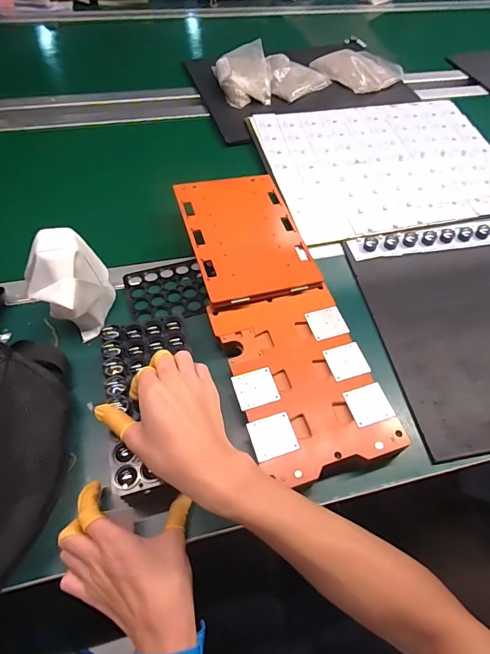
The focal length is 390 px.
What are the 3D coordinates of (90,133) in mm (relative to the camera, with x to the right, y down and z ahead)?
(-309, -389, 806)

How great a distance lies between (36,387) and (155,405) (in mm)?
199

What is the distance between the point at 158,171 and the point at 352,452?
2.150ft

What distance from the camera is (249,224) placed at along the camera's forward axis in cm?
57.7

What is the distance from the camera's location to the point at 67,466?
1.409 feet

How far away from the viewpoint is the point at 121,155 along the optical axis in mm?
804

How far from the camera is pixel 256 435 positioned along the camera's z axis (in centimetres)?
42.7

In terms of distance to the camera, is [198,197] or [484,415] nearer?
[484,415]

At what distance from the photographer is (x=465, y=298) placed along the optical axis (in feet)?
1.875

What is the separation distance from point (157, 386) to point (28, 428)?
18.6 cm

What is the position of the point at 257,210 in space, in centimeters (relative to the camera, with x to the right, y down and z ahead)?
(2.1, -17.6, 59.4)

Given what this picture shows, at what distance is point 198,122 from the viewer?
0.805 m

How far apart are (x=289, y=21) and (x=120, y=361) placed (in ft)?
4.228

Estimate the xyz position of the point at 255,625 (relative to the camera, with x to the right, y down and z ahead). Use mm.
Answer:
(15, 401, 519)

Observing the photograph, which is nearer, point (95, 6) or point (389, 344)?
point (389, 344)

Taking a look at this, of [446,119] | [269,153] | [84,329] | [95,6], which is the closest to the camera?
[84,329]

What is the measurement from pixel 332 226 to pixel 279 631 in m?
0.607

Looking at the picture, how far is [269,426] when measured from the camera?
1.419ft

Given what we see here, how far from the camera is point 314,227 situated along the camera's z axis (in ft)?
2.137

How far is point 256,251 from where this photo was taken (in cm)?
55.2

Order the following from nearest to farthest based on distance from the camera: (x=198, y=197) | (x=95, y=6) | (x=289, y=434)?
(x=289, y=434) < (x=198, y=197) < (x=95, y=6)

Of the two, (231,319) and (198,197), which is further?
(198,197)

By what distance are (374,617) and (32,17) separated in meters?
1.520
